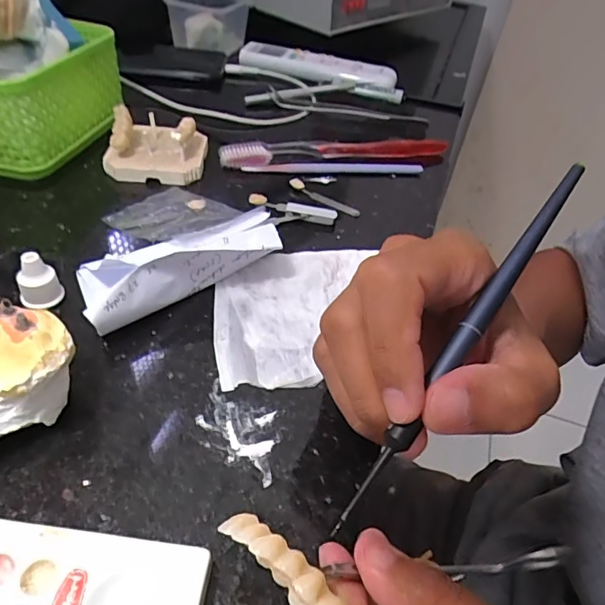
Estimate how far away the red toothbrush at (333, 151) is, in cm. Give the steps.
Edges: (218, 155), (448, 145)
Physical span across the view ≈ 18.4 cm
Span in the image = √((448 - 218)² + (155 - 145)²) = 230 px
Focal length ≈ 490 px
Distance from the camera = focal length × physical span / span in the image = 490 × 18.4 / 230 = 39.2 cm
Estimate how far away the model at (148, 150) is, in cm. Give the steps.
Edges: (104, 152), (208, 151)
Physical span across the view ≈ 7.3 cm
Span in the image = √((208 - 104)² + (152 - 151)²) = 104 px
Distance from the camera = focal length × physical span / span in the image = 490 × 7.3 / 104 = 34.4 cm
